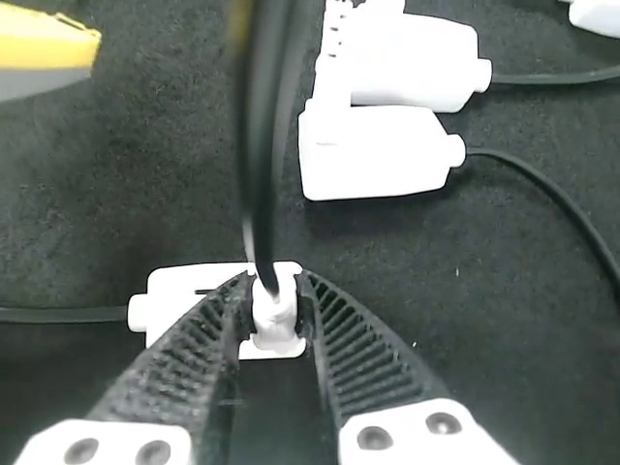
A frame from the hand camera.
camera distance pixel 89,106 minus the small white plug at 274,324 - 4.2 cm
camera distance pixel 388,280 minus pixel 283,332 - 3.1 cm
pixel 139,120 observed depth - 16.3 cm
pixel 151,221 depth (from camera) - 15.6 cm
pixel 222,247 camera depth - 15.6 cm
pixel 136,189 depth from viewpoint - 15.7 cm
